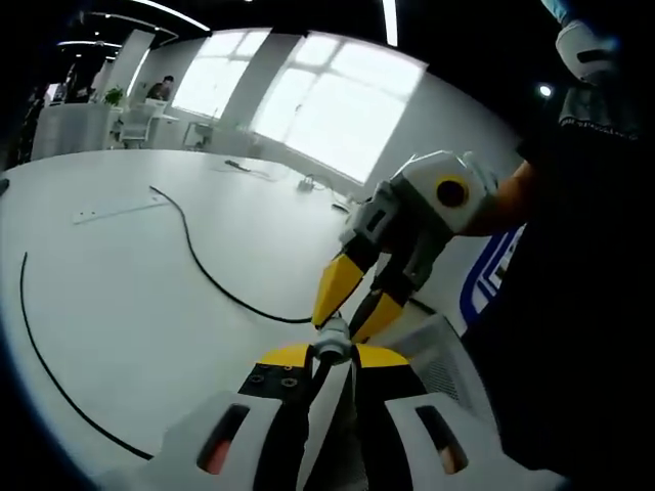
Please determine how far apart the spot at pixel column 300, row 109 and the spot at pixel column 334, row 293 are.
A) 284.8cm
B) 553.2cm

A) 284.8cm

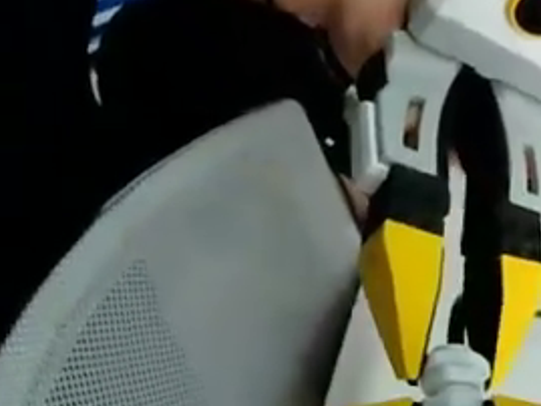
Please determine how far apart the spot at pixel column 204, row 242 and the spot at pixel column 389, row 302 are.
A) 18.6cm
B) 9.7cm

A) 18.6cm

